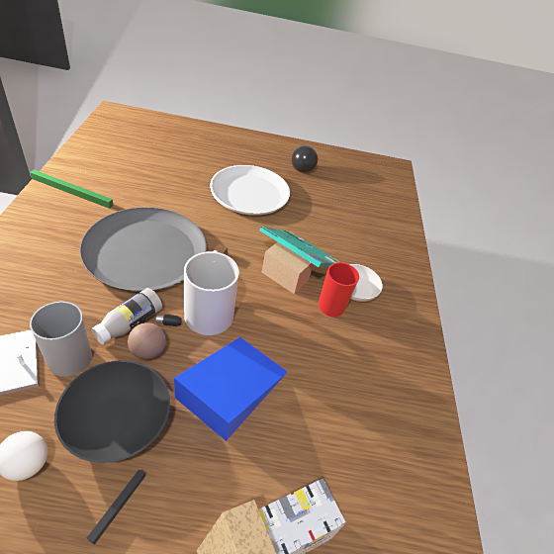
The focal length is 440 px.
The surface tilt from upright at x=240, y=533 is 77 degrees.
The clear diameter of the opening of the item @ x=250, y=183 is 18 centimetres.
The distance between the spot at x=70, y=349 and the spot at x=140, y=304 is 13 centimetres.
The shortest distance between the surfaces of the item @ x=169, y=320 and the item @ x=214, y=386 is 9 centimetres.
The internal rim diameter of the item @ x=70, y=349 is 6 centimetres.
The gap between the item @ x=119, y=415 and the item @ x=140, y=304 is 5 centimetres.
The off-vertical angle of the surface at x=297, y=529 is 90 degrees.
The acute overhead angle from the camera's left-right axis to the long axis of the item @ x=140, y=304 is 51 degrees.
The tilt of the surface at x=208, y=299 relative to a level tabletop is 90 degrees.
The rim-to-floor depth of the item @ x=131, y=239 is 2 centimetres.
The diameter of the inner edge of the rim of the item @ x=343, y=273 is 5 centimetres.
